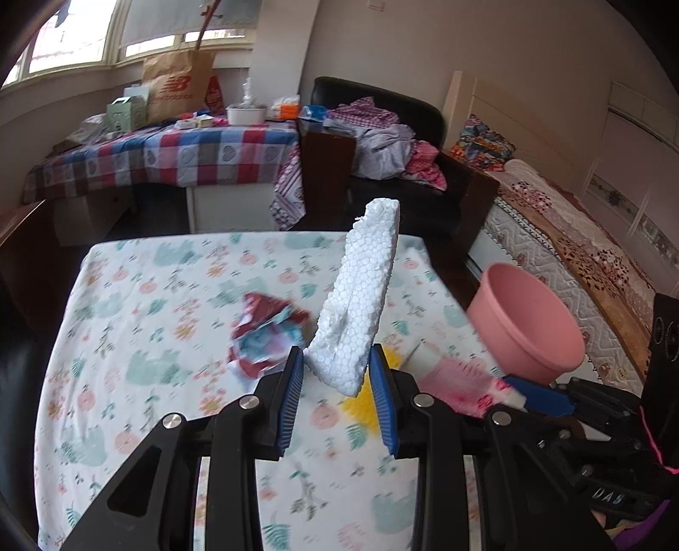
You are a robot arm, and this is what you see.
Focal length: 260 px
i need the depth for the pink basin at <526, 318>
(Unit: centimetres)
40.0 centimetres

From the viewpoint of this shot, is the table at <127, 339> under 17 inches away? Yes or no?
yes

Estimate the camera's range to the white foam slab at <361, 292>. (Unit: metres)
0.123 metres

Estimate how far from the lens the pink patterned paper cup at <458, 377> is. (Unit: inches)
5.0 inches

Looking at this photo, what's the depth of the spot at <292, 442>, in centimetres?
17.1 centimetres

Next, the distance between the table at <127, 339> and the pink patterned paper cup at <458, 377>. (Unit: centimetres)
28.0 centimetres

